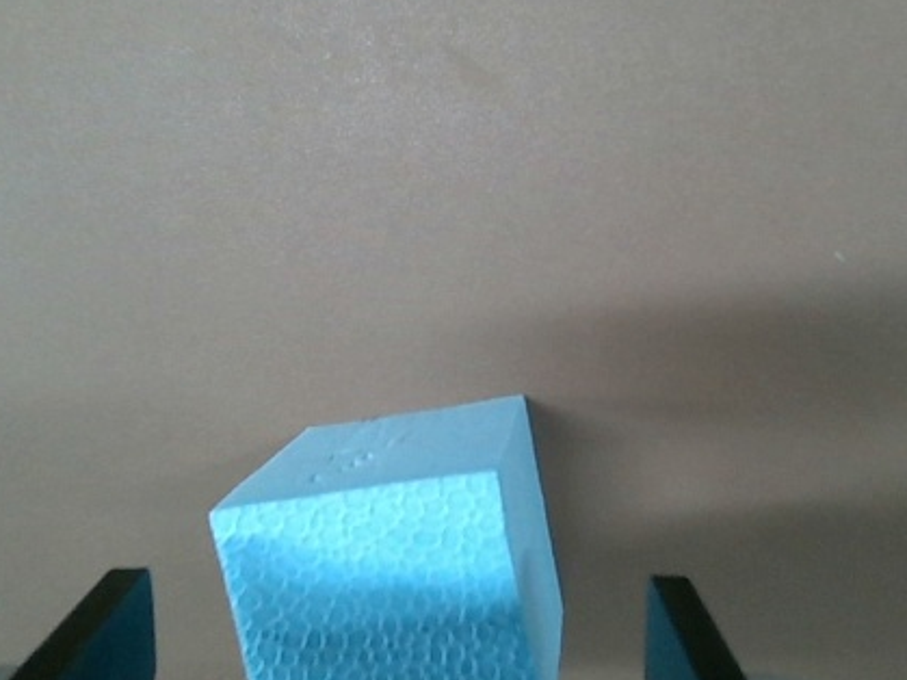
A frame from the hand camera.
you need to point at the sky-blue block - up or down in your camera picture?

up

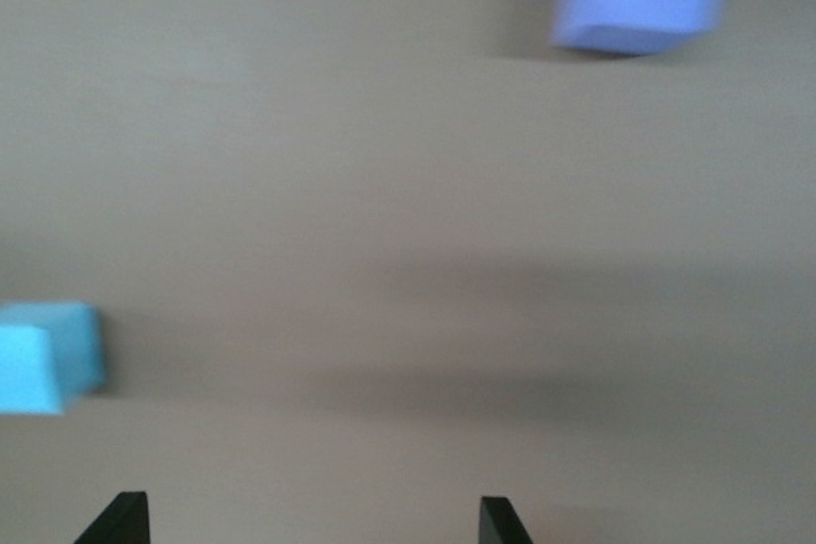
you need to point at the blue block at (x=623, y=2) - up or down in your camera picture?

up

